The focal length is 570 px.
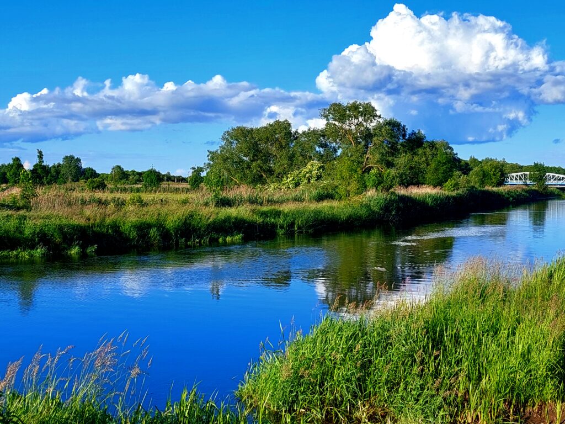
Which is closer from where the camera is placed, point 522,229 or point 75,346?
point 75,346

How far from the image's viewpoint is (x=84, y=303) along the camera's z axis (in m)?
11.4

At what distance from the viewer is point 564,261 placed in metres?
12.5

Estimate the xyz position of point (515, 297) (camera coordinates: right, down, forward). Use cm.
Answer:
(357, 131, 866)

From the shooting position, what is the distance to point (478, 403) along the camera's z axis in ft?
19.0

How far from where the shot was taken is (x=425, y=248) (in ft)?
67.5

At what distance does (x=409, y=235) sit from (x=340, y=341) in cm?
1977

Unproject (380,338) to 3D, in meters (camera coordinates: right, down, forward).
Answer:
(1.15, 1.47, 6.60)

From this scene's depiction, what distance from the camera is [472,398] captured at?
579 cm

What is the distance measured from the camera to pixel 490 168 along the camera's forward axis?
7606cm

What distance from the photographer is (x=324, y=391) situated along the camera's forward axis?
5992 mm

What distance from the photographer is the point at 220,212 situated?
24453 mm

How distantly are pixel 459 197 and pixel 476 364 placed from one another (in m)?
44.2

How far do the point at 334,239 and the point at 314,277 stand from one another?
364 inches

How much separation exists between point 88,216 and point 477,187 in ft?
165

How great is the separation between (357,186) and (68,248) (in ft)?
59.1

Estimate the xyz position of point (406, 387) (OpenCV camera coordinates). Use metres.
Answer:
(1.30, 1.84, 5.92)

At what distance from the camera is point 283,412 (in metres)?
5.72

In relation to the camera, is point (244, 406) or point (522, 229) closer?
point (244, 406)

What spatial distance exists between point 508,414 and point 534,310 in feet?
8.49

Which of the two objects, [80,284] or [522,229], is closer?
[80,284]

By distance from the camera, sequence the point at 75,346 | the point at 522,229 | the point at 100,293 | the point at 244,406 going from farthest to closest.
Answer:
1. the point at 522,229
2. the point at 100,293
3. the point at 75,346
4. the point at 244,406

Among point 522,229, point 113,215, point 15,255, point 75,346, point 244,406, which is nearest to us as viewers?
point 244,406
